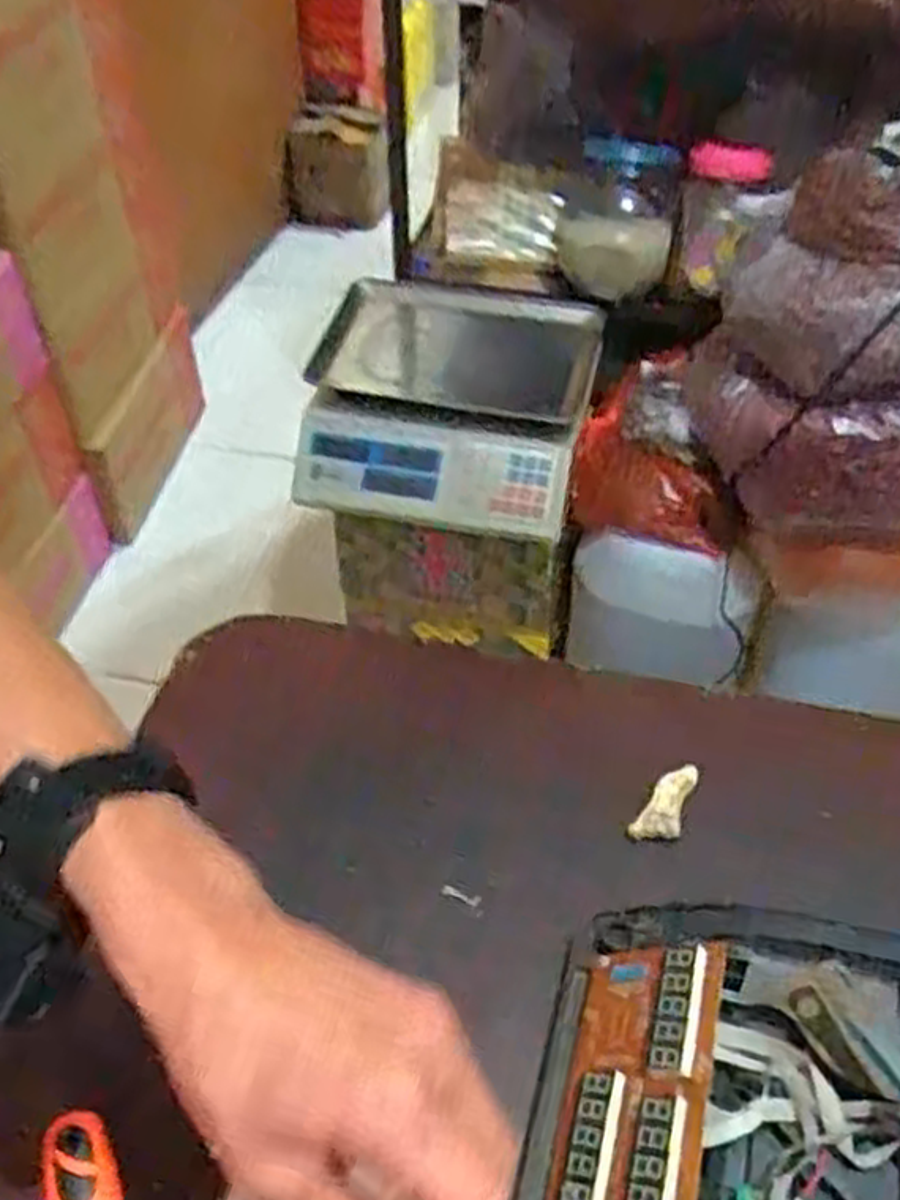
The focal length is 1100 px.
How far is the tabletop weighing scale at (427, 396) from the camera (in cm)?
135.7
